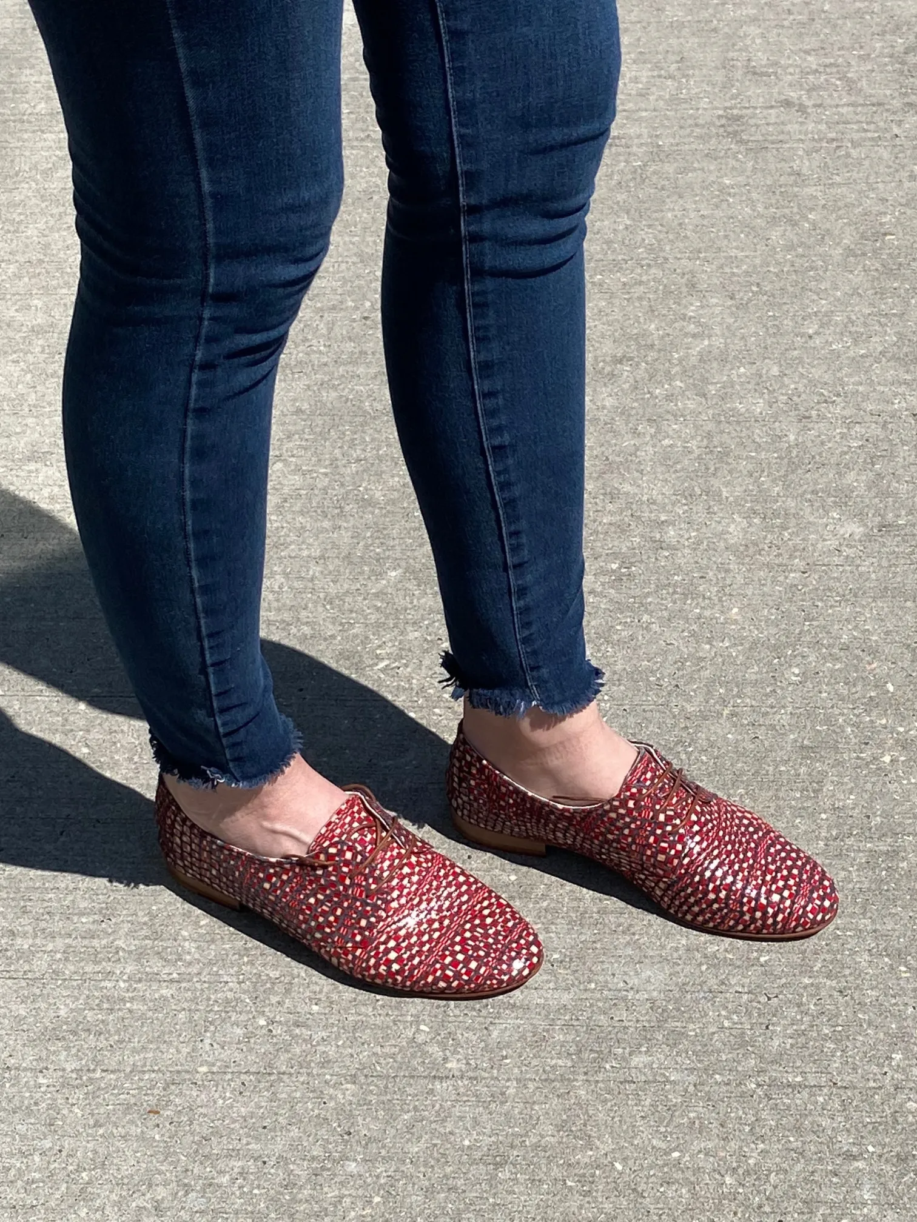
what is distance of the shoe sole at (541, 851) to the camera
approximately 1.41 m
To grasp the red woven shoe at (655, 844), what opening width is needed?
approximately 0.08 m
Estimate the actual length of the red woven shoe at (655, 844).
approximately 0.26 m
